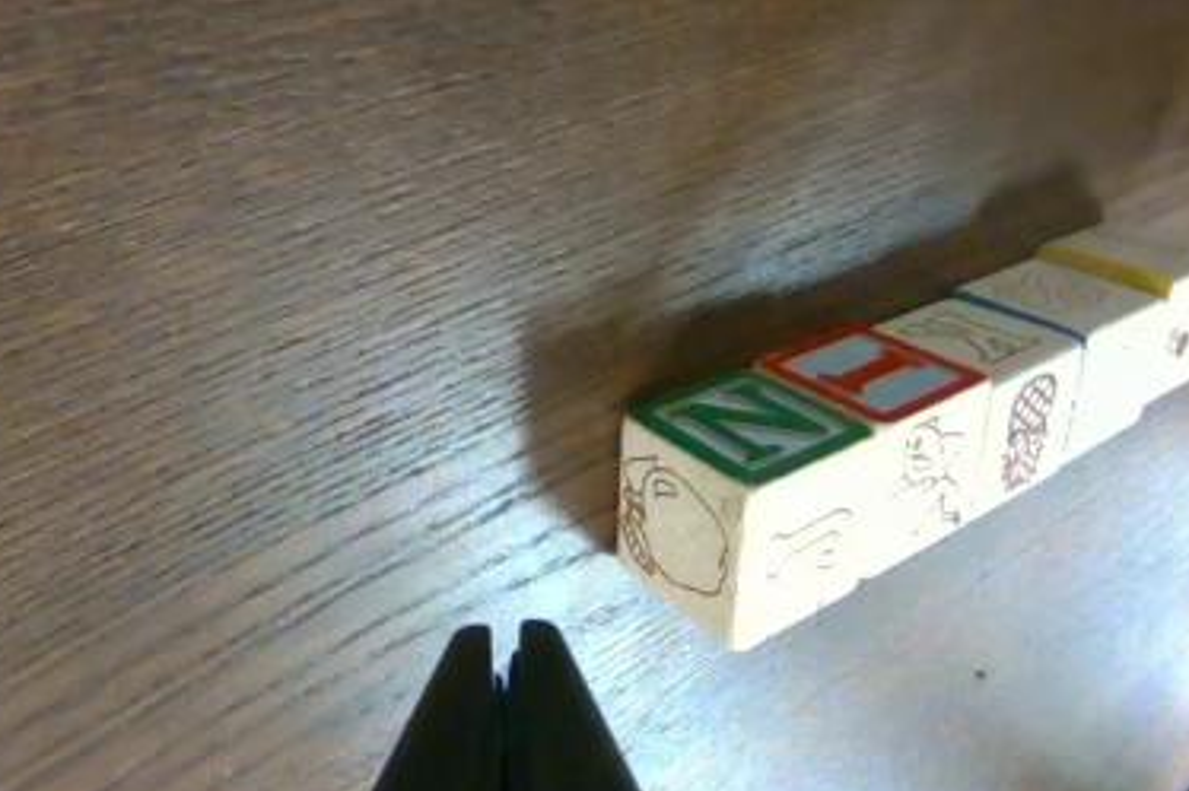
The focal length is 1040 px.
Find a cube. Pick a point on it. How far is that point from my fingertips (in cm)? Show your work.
Where the fingertips would meet: at (503, 678), depth ~ 9.5 cm
Cube: at (1044, 293), depth ~ 20.9 cm
Ahead = object depth - fingertip depth = 20.9 - 9.5 = 11.4 cm
Right of the fingertips ~ 10.9 cm
Down from the fingertips ~ -3.8 cm
Distance = sqrt(ahead**2 + right**2 + down**2) = sqrt(11.4**2 + 10.9**2 + (-3.8)**2) = 16.2 cm
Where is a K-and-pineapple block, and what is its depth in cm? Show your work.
Position in the image: (1009, 347)
Opposite edges: (963, 302), (1045, 475)
Apparent size = sqrt((1045 - 963)**2 + (475 - 302)**2) = 191 px
True size ~ 3.6 cm
Depth = focal length * true size / apparent size = 1040 * 3.6 / 191 = 19.6 cm
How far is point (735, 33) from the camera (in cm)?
16.0
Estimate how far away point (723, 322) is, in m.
0.18
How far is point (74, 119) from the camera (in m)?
0.11
